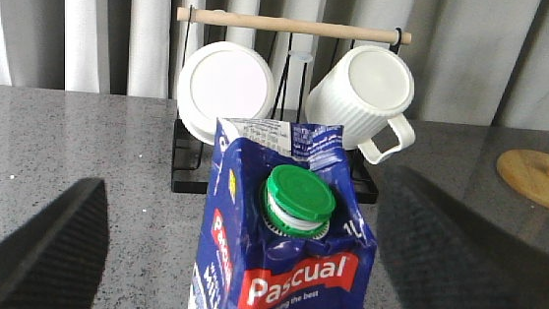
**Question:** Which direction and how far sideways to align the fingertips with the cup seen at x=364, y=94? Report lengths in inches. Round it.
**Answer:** Right by 4 inches.

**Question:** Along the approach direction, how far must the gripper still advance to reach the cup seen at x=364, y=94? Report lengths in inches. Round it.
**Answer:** ~13 inches.

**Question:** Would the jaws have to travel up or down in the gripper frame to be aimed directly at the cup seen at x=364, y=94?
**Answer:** Down.

